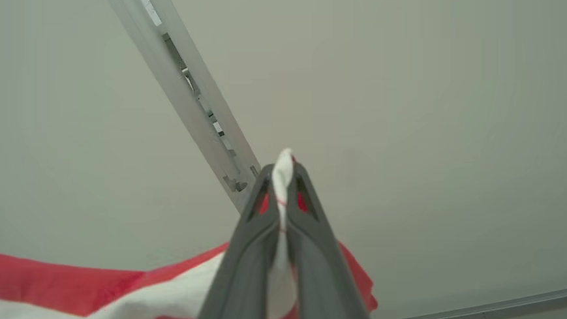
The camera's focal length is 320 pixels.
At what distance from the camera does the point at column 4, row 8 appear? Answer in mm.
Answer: 471 mm
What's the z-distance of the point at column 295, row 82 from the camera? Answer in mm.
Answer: 465 mm
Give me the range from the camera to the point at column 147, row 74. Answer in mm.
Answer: 490 mm
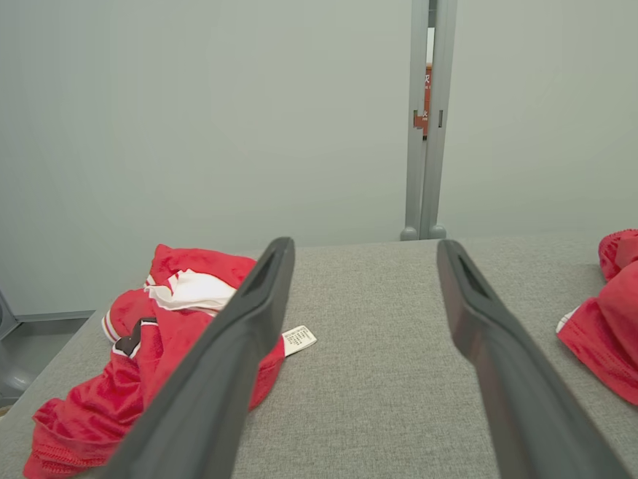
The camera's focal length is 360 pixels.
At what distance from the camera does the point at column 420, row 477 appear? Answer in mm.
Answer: 213 mm
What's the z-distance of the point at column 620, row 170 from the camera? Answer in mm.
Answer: 732 mm
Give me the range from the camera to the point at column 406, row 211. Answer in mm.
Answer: 786 mm
